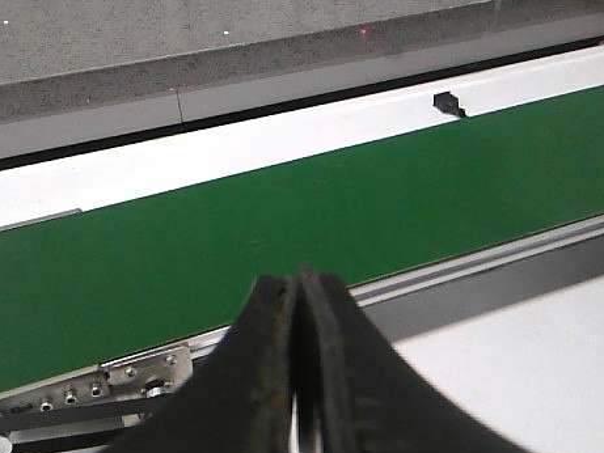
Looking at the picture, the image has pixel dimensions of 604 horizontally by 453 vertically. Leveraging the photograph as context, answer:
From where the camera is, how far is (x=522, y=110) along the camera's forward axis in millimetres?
592

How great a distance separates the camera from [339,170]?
529mm

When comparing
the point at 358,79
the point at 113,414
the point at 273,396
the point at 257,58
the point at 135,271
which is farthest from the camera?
the point at 358,79

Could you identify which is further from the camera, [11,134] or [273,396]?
[11,134]

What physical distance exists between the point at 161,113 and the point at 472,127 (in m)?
0.325

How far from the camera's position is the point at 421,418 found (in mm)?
70

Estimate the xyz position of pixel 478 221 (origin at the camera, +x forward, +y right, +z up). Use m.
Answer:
(0.476, 0.129, 0.004)

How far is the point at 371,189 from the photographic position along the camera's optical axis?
50.9cm

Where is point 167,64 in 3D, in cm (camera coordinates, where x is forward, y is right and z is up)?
(64.7, -13.8, 16.5)

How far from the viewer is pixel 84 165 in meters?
0.665

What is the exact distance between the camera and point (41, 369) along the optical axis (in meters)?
0.393

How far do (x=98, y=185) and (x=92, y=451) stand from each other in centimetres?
29.1

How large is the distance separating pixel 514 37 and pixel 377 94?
0.610 ft

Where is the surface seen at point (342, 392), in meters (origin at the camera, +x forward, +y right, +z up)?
(0.076, 0.005, -0.019)

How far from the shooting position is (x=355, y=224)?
0.479 metres

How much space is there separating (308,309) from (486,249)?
37.9 cm

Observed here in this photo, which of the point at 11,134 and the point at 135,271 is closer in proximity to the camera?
the point at 135,271

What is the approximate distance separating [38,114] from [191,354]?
0.356 metres

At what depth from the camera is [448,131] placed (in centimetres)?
56.7

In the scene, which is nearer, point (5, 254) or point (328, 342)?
point (328, 342)

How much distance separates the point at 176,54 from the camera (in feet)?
2.121

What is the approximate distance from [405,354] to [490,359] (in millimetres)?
60

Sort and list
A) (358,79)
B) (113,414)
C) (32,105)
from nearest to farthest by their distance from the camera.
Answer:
(113,414) → (32,105) → (358,79)
